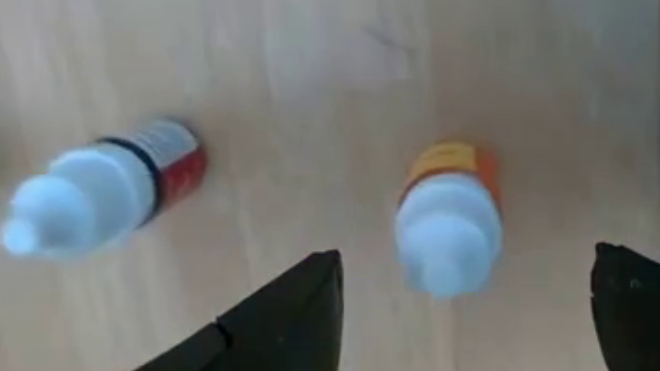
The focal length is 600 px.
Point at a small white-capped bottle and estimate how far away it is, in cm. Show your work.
Position in the image: (114, 180)
Edges: (84, 147), (119, 240)
Size in the image = sqrt((119 - 84)^2 + (240 - 147)^2) = 99 px
Physical size ≈ 1.7 cm
Distance from the camera = focal length * physical size / size in the image = 600 * 1.7 / 99 = 10.3 cm
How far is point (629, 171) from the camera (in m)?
0.126
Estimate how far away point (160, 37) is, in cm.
12.6
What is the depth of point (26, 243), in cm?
9.0
